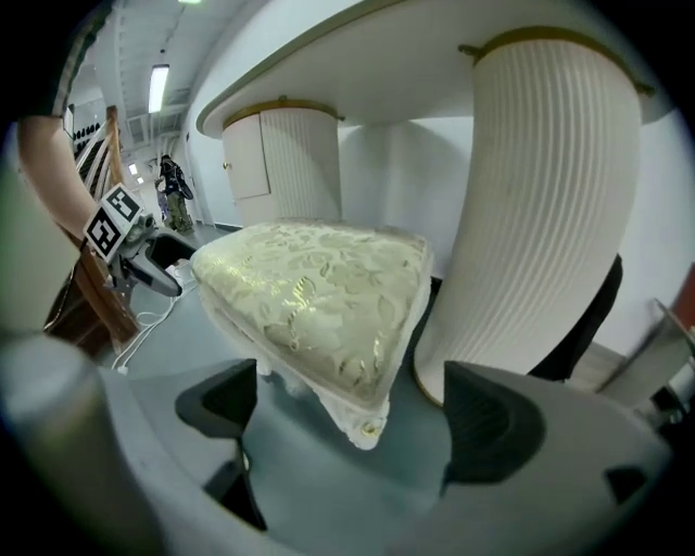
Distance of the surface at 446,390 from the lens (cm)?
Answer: 9.6 centimetres
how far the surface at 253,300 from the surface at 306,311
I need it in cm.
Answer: 5.1 centimetres
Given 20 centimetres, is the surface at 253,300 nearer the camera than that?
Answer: Yes
